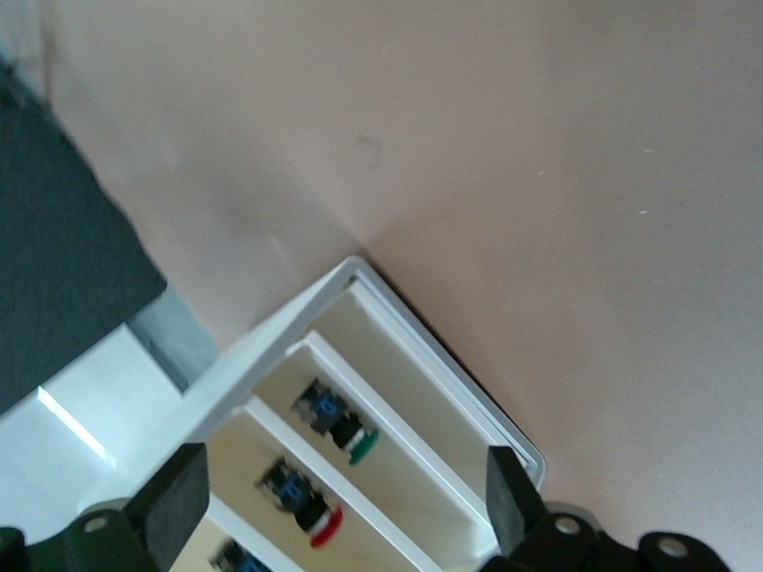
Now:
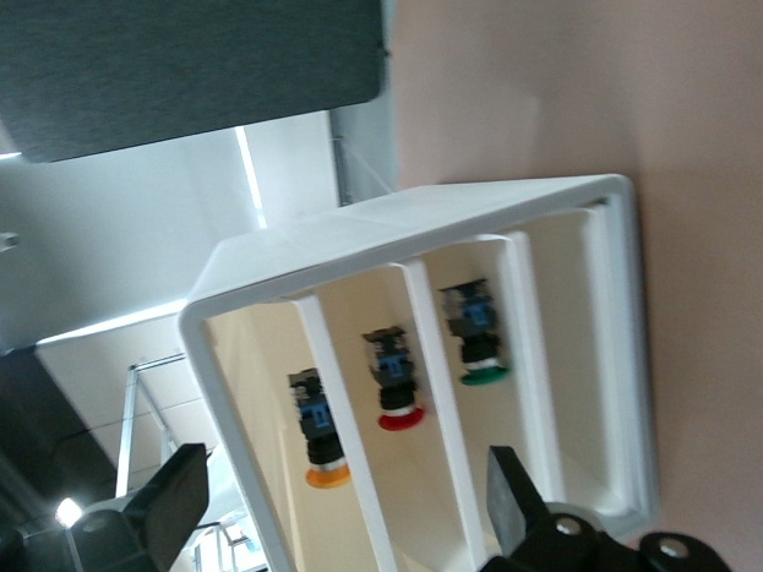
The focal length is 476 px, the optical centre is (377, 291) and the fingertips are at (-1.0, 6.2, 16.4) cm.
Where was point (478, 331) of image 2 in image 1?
[336, 418]
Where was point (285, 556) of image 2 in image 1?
out of view
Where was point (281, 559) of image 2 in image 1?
out of view
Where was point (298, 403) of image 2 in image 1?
out of view
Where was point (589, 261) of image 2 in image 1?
[375, 319]
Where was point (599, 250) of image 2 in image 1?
[374, 309]
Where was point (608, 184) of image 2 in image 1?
[349, 266]
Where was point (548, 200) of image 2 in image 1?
[316, 299]
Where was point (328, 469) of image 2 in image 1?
out of view
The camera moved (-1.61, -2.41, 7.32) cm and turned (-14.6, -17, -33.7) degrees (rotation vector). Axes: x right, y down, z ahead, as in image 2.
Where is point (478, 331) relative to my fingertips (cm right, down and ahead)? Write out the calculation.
In image 1: (336, 418)
Lens distortion: small
Without the rotation = (336, 418) rotated by (14.6, 17, 33.7) degrees = (443, 298)
Parallax in x = 443 - 478 = -35 px
Pixels from centre = 443 - 377 = 66 px
Depth = (focal length * move right - pixels from centre * move ahead) / parallax = (476 * (-1.61) - 66 * 7.32) / (-35) = (-766.36 - 483.12) / (-35) = -1249.48 / (-35) = 35.7 cm
Right of the camera = (x - centre x) * depth / focal length = (478 - 377) * 35.7 / 476 = 7.6 cm
Down from the camera = (y - centre y) * depth / focal length = (331 - 291) * 35.7 / 476 = 3.0 cm
Offset = (right, down, depth) - fingertips = (7.6, 3.0, 35.7) - (-1.0, 6.2, 16.4) = (8.6, -3.2, 19.3) cm
Would the fingertips close on that exact spot? no
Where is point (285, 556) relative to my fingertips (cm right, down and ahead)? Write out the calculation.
In image 1: out of view, so can't triangulate
Depth by eye ≈ 29.8 cm
Right of the camera = (x - centre x) * depth / focal length = (285 - 377) * 29.8 / 476 = -5.8 cm
Down from the camera = (y - centre y) * depth / focal length = (556 - 291) * 29.8 / 476 = 16.6 cm
Offset = (right, down, depth) - fingertips = (-5.8, 16.6, 29.8) - (-1.0, 6.2, 16.4) = (-4.8, 10.4, 13.4) cm
Would the fingertips close on that exact spot? no
